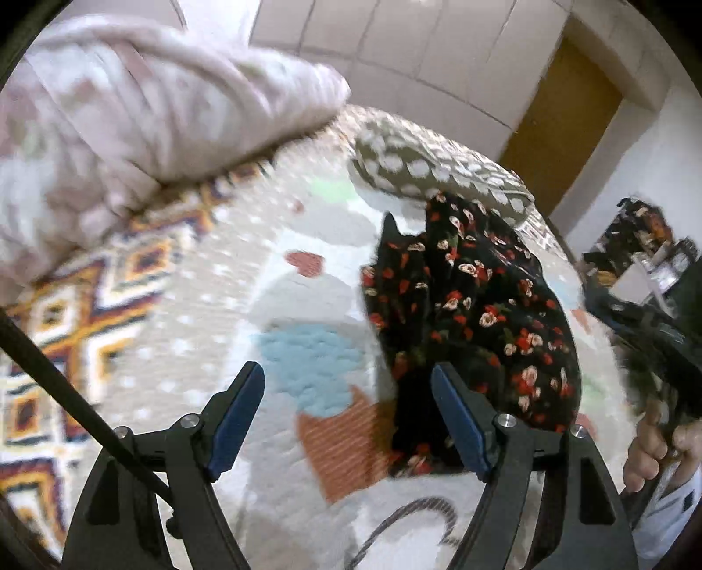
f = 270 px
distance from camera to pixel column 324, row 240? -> About 0.343 m.
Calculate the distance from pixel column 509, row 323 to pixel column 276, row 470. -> About 0.225 m.
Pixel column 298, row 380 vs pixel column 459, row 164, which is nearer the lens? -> Pixel column 298, row 380.
